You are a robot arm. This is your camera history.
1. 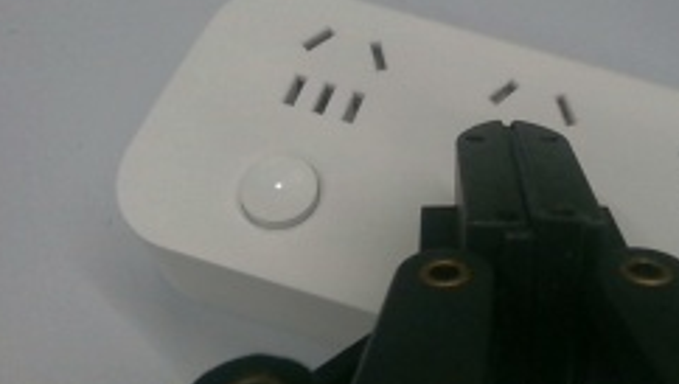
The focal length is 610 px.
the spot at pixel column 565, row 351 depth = 7.6 cm
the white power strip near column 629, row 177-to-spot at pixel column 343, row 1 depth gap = 2.2 cm
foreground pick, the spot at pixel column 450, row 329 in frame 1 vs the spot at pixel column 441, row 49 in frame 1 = the spot at pixel column 450, row 329 in frame 1
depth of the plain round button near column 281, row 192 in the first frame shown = 11.4 cm
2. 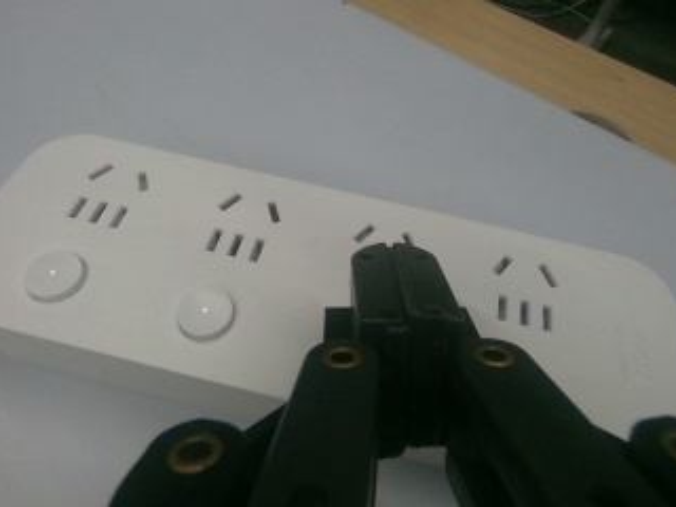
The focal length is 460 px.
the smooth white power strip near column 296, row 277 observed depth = 12.7 cm
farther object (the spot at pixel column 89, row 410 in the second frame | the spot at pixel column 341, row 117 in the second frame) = the spot at pixel column 341, row 117 in the second frame
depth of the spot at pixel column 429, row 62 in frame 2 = 23.0 cm
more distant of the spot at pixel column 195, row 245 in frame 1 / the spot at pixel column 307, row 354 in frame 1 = the spot at pixel column 307, row 354 in frame 1
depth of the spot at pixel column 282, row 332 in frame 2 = 11.8 cm
